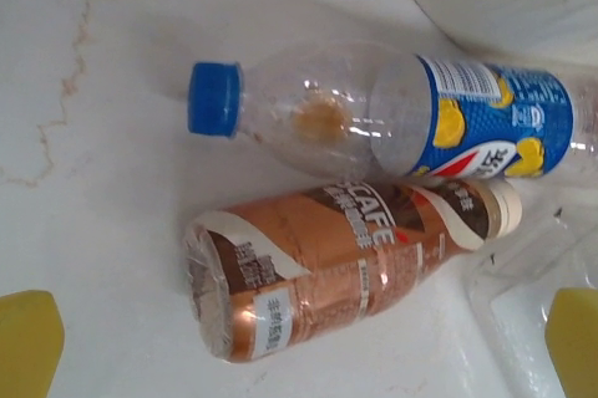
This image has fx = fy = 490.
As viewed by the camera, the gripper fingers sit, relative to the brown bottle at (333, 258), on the left.
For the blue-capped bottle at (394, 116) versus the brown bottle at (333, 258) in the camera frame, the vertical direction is up.
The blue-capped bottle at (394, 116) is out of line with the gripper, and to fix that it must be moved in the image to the left.
